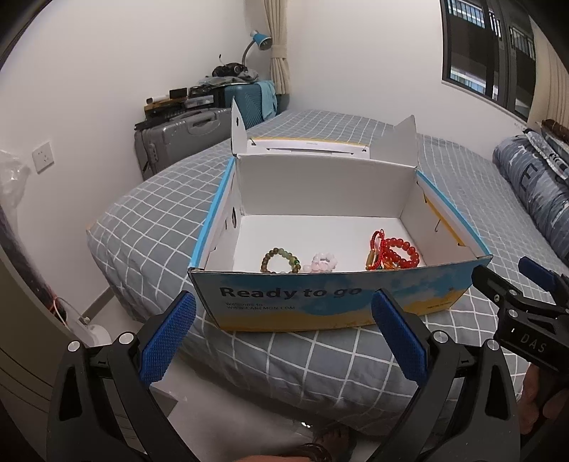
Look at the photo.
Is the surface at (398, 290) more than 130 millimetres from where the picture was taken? Yes.
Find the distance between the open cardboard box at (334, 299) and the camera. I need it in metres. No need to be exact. Roughly 0.19 metres.
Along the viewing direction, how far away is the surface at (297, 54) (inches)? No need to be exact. Roughly 41 inches.
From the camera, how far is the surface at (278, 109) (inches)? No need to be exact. Roughly 52 inches.
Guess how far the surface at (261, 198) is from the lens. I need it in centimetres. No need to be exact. Roughly 38 centimetres.
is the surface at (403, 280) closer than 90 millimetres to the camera No.
